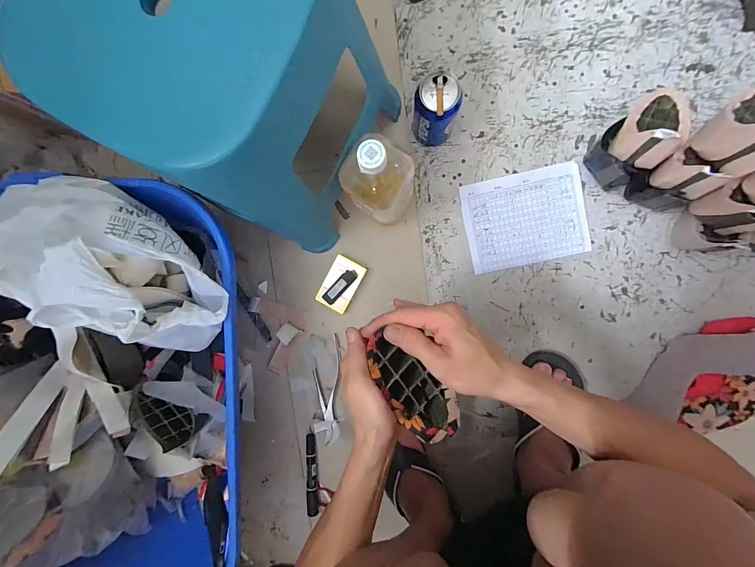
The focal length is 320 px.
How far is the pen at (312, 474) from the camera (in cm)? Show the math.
Edges: (310, 431), (314, 517)
True size across the view ≈ 15.3 cm
Size in the image = √((314 − 310)² + (517 − 431)²) = 86 px
Depth = focal length × true size ÷ size in the image = 320 × 15.3 ÷ 86 = 56.9 cm
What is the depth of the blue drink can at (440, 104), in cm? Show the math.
Edges: (448, 73), (421, 145)
True size across the view ≈ 11.4 cm
Size in the image = √((448 − 421)² + (145 − 73)²) = 77 px
Depth = focal length × true size ÷ size in the image = 320 × 11.4 ÷ 77 = 47.4 cm
